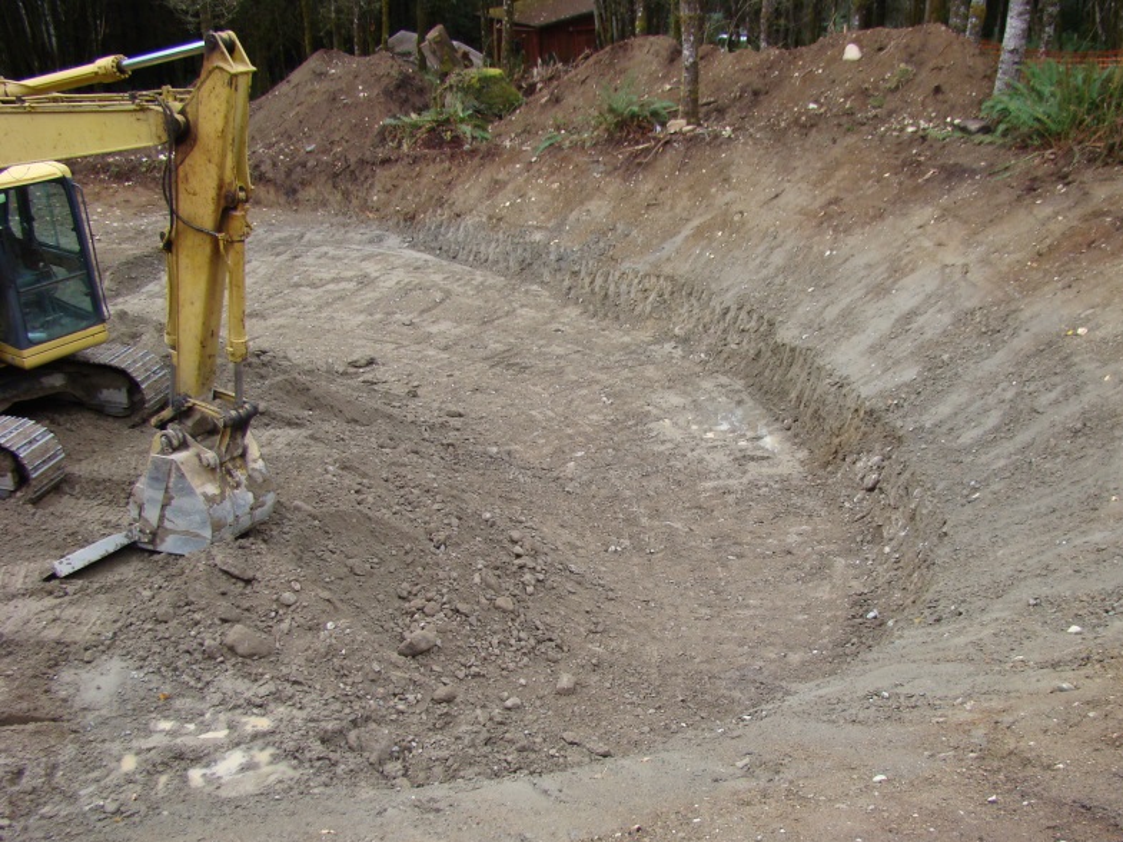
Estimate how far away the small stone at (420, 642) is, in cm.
715.2
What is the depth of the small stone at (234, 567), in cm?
709.4
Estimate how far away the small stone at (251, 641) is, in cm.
667.2
